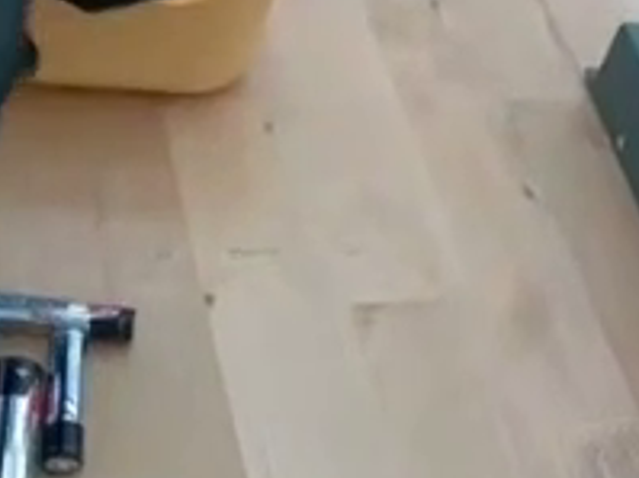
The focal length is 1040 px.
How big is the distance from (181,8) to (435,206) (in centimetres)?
10.9

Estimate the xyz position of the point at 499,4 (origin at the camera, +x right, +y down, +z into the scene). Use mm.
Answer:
(84, -108, 493)

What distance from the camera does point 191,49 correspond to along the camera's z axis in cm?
38.6

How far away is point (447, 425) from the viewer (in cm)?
33.7

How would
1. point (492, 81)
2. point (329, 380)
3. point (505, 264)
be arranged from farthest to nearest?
point (492, 81), point (505, 264), point (329, 380)

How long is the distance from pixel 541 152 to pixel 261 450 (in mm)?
187

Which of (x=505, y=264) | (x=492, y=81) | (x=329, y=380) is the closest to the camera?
(x=329, y=380)

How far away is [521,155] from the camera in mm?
430

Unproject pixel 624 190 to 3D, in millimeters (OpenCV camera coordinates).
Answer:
(127, -22, 430)

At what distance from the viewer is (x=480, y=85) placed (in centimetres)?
45.3

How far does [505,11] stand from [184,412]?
26.0 centimetres

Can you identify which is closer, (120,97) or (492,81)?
(120,97)

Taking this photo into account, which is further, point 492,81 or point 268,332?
point 492,81

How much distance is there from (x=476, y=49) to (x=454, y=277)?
5.22 inches

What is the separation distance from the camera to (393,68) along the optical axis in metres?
0.448

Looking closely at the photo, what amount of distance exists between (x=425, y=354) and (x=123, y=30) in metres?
0.142

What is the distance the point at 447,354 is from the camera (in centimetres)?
35.6

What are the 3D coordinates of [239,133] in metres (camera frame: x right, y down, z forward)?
(-0.026, -0.037, 0.405)

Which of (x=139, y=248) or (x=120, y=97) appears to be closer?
(x=139, y=248)

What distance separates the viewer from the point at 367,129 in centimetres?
42.1

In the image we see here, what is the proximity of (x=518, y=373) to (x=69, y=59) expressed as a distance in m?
0.179

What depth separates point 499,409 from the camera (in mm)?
346

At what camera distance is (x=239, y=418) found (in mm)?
327
